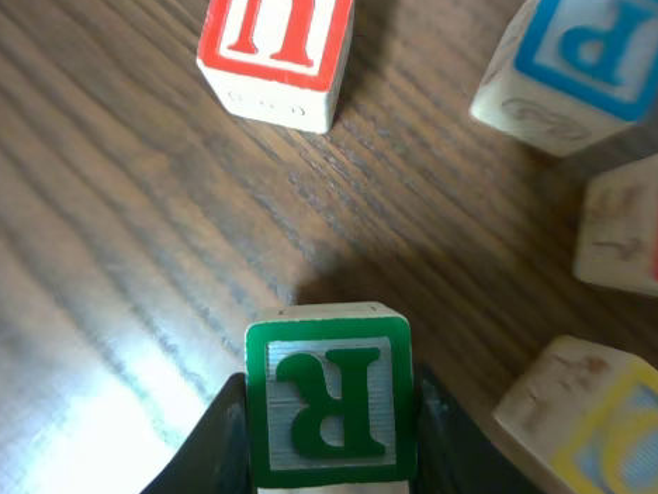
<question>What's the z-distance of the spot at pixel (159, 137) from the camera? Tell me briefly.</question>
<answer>It's roughly 13cm from the lens.</answer>
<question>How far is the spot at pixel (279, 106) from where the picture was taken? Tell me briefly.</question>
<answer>Roughly 11cm from the viewpoint.</answer>
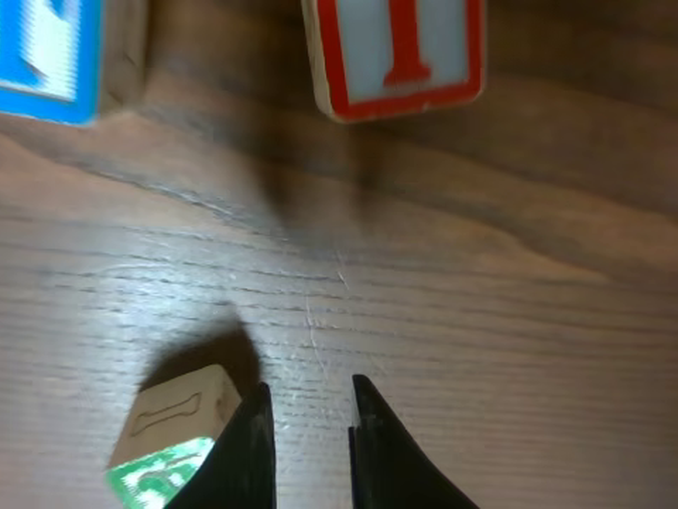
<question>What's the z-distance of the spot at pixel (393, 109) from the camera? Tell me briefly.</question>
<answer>It's roughly 9cm from the lens.</answer>
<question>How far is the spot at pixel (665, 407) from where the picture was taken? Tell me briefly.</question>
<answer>Roughly 16cm from the viewpoint.</answer>
